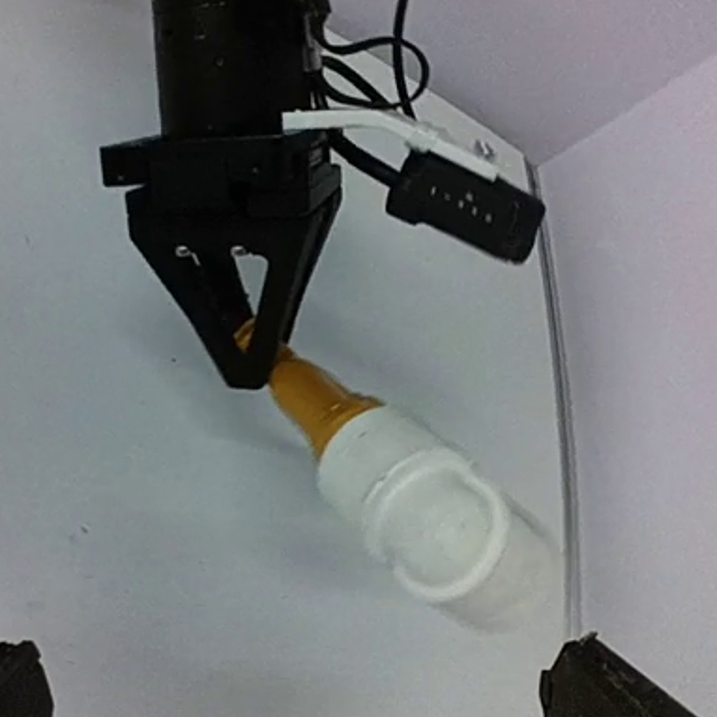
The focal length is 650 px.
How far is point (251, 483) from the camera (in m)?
0.387
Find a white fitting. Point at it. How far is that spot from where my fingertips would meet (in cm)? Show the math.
Where the fingertips would meet: at (311, 684), depth: about 9.4 cm
White fitting: at (463, 547), depth: about 16.0 cm
Forward = object depth - fingertip depth = 16.0 - 9.4 = 6.6 cm
Right of the fingertips: about 4.1 cm
Down from the fingertips: about -0.3 cm
Distance = sqrt(forward^2 + right^2 + down^2) = sqrt(6.6^2 + 4.1^2 + (-0.3)^2) = 7.8 cm
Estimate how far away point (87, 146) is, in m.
0.398
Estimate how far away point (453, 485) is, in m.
0.165
